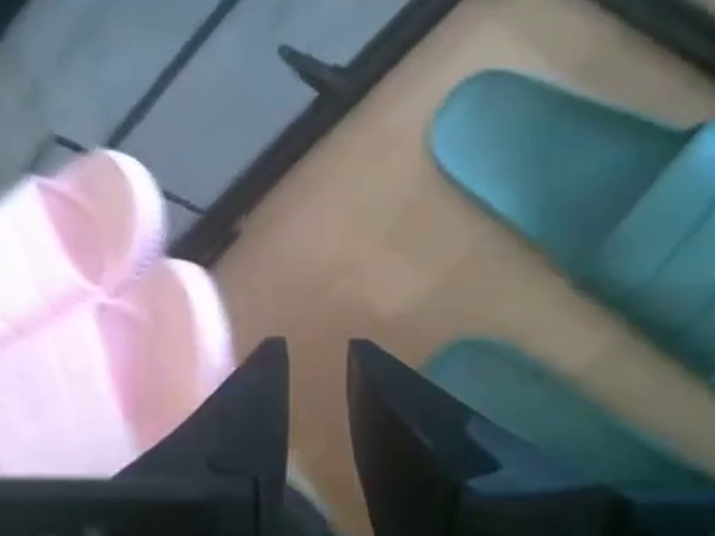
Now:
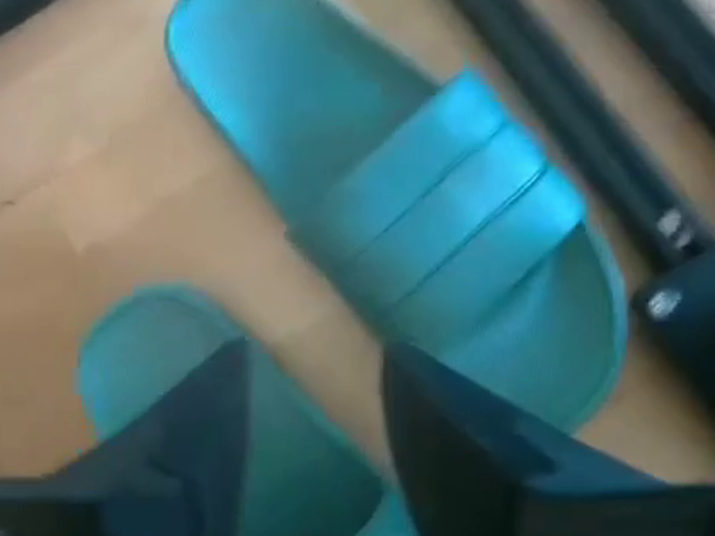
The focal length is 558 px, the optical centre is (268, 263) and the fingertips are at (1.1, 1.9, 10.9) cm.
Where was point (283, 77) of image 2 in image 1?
[534, 156]
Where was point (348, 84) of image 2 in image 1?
[594, 148]
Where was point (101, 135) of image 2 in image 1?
[386, 227]
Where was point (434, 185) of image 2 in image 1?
[703, 220]
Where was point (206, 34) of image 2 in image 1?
[461, 137]
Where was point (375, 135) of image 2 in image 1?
[630, 184]
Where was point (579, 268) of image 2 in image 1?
out of view
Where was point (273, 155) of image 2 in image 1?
[539, 219]
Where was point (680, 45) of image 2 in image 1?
out of view
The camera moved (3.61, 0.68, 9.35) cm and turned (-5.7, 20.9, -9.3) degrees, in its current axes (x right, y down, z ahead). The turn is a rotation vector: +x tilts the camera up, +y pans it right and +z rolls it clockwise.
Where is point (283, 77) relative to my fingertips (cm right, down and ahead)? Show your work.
Match in image 1: (534, 156)
Lens distortion: small
Without the rotation = (534, 156) rotated by (5.7, -20.9, 9.3) degrees = (333, 136)
Disparity in y = 136 - 77 = 59 px
Pixels from centre = 136 - 263 = -127 px
Depth = (focal length · move down - pixels from centre · move ahead) / disparity = (558 · 0.68 - (-127) · 9.35) / 59 = (379.44 - (-1187.45)) / 59 = 1566.89 / 59 = 26.6 cm
Right of the camera = (x - centre x) · depth / focal length = (283 - 268) · 26.6 / 558 = 0.7 cm
Down from the camera = (y - centre y) · depth / focal length = (77 - 263) · 26.6 / 558 = -8.9 cm
From the fingertips = (right, down, depth) - fingertips = (0.7, -8.9, 26.6) - (1.1, 1.9, 10.9) = (-0.4, -10.8, 15.7) cm
Between the fingers? no
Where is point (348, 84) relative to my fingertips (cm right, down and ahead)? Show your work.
Match in image 1: (594, 148)
Lens distortion: small
Without the rotation = (594, 148) rotated by (5.7, -20.9, 9.3) degrees = (381, 141)
Disparity in y = 141 - 84 = 57 px
Pixels from centre = 141 - 263 = -122 px
Depth = (focal length · move down - pixels from centre · move ahead) / disparity = (558 · 0.68 - (-122) · 9.35) / 57 = (379.44 - (-1140.7)) / 57 = 1520.14 / 57 = 26.7 cm
Right of the camera = (x - centre x) · depth / focal length = (348 - 268) · 26.7 / 558 = 3.8 cm
Down from the camera = (y - centre y) · depth / focal length = (84 - 263) · 26.7 / 558 = -8.6 cm
From the fingertips = (right, down, depth) - fingertips = (3.8, -8.6, 26.7) - (1.1, 1.9, 10.9) = (2.7, -10.5, 15.8) cm
Between the fingers? no
